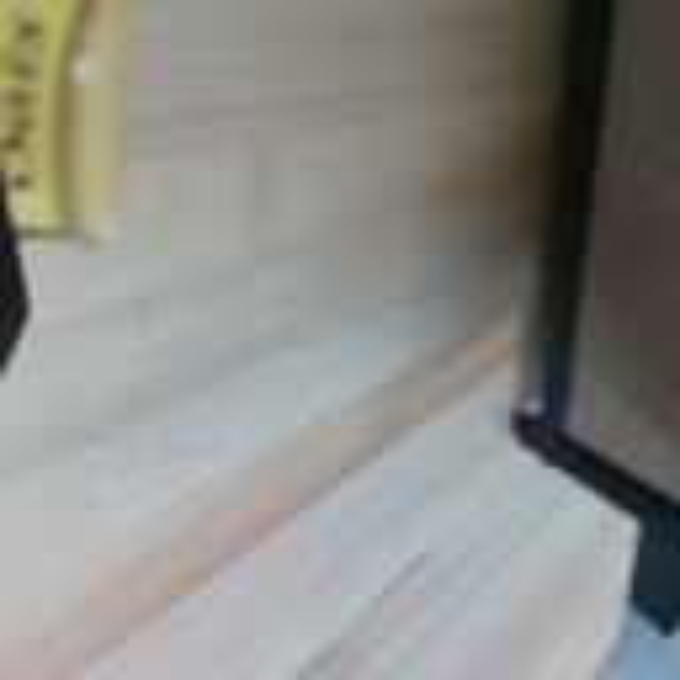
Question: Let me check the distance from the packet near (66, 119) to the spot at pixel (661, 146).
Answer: 0.375 metres

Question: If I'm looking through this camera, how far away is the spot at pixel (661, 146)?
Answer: 0.389 metres

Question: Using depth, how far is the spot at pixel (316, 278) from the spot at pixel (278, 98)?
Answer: 0.067 metres

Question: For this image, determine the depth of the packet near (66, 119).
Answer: 0.098 metres

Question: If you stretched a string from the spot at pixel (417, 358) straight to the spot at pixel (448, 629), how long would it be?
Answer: 0.182 metres

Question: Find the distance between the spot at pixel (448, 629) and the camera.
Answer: 0.481 metres

